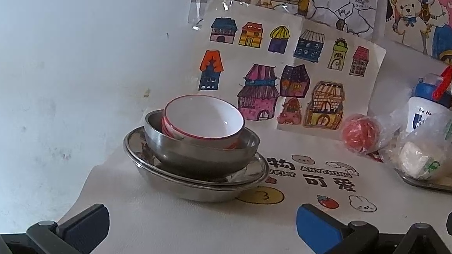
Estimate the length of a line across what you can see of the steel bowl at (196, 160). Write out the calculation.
Real size ~ 11.2 cm
Edge pixels: (145, 137), (252, 159)
Size in the image = sqrt((252 - 145)**2 + (159 - 137)**2) = 109 px
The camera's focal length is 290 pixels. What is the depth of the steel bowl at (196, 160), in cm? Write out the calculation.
Depth = focal length * real size / size in the image = 290 * 11.2 / 109 = 29.8 cm
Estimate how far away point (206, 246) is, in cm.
22.8
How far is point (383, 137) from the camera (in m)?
0.47
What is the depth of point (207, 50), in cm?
53.0
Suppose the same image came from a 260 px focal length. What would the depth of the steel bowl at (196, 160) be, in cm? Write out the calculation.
Depth = focal length * real size / size in the image = 260 * 11.2 / 109 = 26.7 cm
